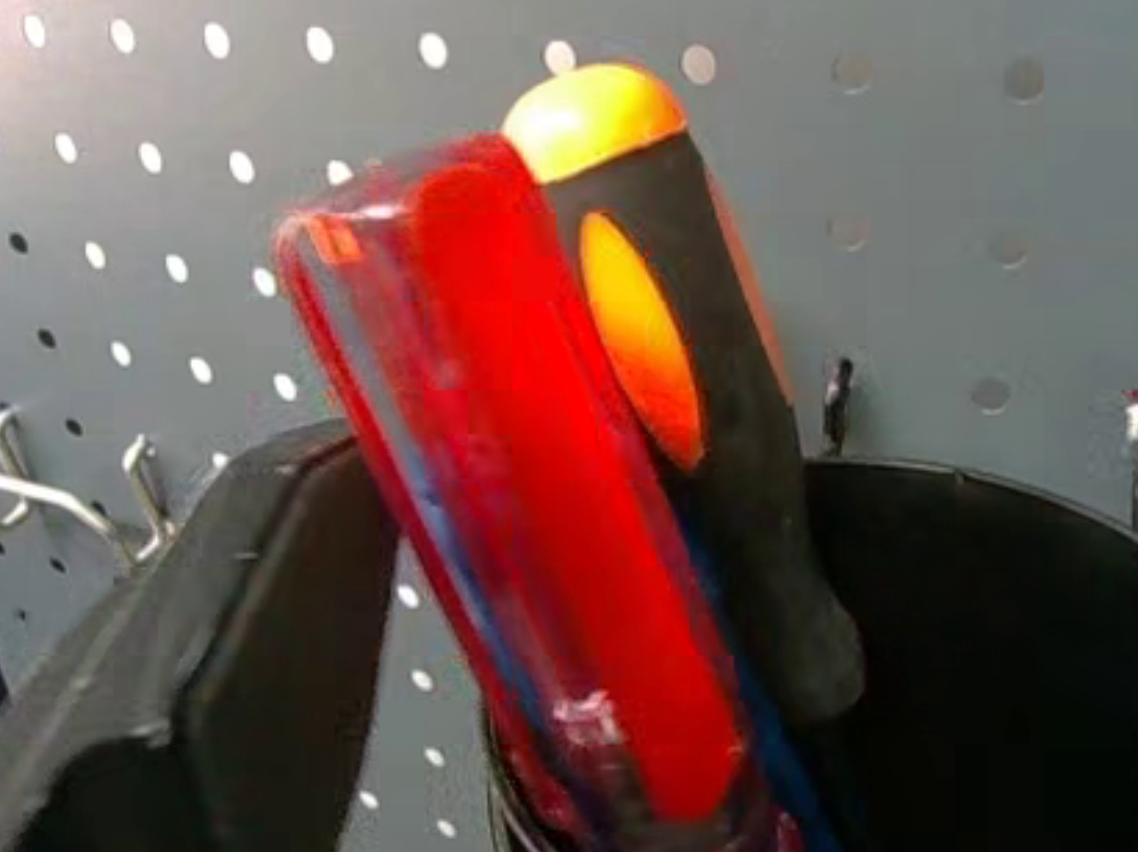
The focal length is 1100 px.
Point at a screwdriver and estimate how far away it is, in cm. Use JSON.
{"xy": [649, 233], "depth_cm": 11.7}
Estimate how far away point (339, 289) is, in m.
0.081
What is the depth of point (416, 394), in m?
0.080
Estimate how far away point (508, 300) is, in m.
0.082
